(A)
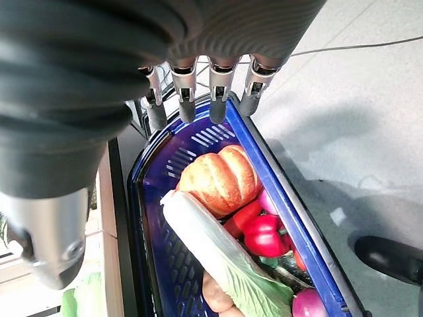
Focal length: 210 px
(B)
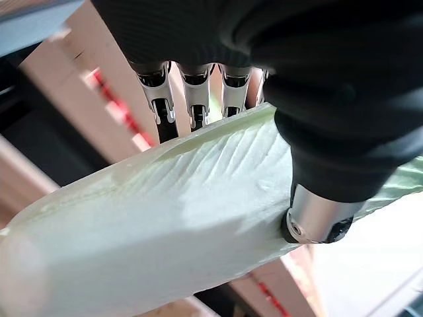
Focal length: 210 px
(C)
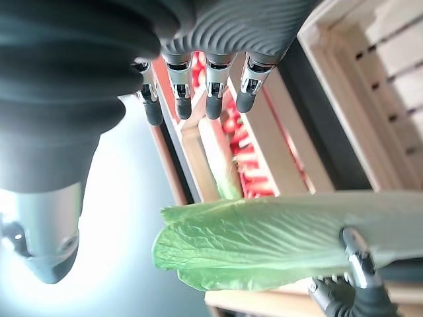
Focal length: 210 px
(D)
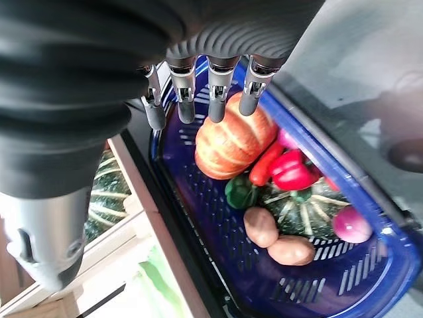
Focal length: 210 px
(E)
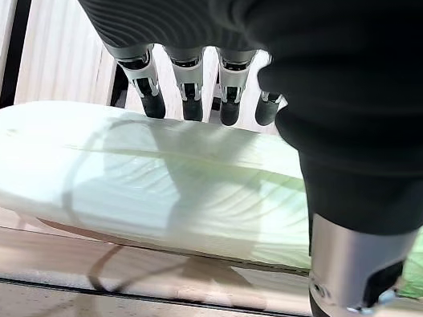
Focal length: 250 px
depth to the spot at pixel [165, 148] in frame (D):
0.522 m
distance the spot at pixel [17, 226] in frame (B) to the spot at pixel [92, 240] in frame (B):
0.042 m
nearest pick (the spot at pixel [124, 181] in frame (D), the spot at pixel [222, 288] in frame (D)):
The spot at pixel [222, 288] in frame (D)
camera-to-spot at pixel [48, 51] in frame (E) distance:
0.198 m
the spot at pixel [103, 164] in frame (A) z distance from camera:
0.446 m
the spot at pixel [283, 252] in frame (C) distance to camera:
0.200 m
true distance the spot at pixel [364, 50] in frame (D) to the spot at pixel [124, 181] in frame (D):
0.622 m
